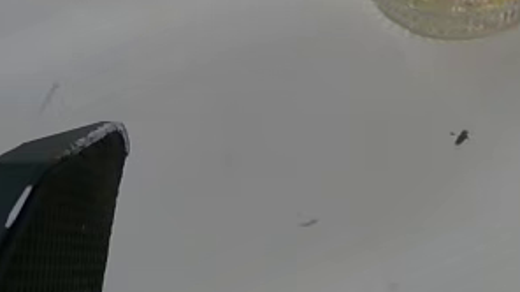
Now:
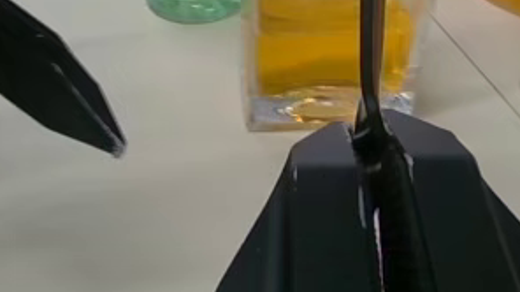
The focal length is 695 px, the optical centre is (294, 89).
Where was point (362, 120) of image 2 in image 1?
on the gripper
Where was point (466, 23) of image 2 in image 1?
out of view
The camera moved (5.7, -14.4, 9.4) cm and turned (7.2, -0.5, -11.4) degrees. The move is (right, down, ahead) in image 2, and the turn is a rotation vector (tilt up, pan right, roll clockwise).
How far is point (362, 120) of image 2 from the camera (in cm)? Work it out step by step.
Match in image 1: it moves with the camera, so can't triangulate
Estimated depth ≈ 9.2 cm
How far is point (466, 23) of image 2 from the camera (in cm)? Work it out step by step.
Match in image 1: out of view, so can't triangulate
Estimated depth ≈ 45.6 cm
